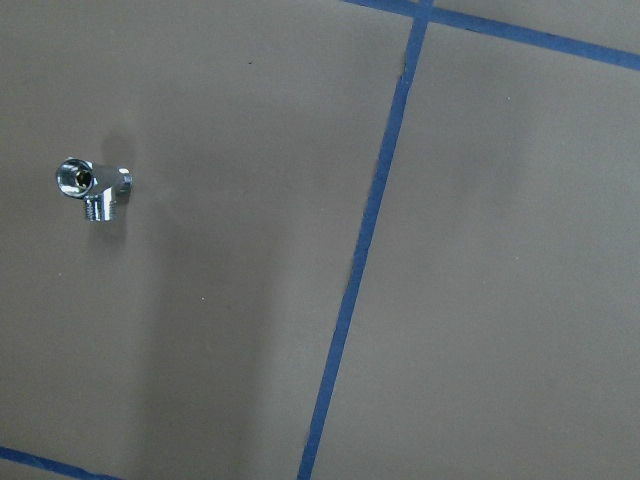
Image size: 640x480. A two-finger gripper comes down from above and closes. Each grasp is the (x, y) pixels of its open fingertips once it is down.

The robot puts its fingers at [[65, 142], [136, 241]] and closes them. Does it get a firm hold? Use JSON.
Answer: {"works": true}

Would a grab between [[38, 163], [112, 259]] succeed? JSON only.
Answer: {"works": false, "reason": "slips"}

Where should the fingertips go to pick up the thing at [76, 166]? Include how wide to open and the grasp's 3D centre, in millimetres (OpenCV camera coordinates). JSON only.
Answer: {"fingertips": [[54, 189], [147, 188]], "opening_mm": 65, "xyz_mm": [-149, -33, 313]}

